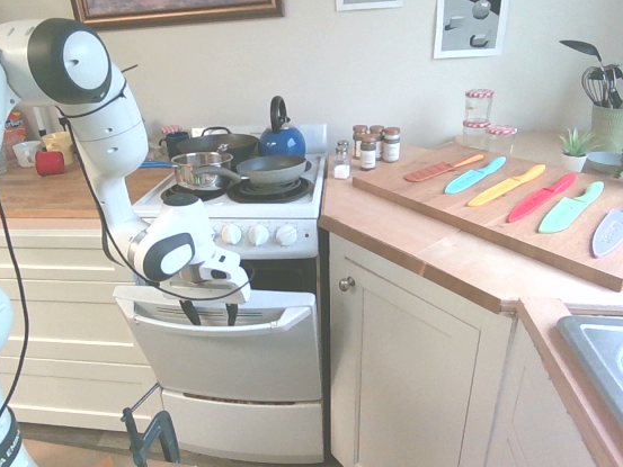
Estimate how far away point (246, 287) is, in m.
0.938
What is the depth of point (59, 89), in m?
0.513
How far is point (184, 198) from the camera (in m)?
0.848
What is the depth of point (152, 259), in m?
0.782
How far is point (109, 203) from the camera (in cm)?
80.9
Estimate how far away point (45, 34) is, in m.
0.498
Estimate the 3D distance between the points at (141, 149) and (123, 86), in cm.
9.9
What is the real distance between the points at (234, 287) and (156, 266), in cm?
19.7
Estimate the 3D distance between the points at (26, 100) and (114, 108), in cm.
12.2
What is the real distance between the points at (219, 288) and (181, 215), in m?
0.200
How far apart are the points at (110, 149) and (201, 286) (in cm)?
39.7
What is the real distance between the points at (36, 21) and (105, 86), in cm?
10.2
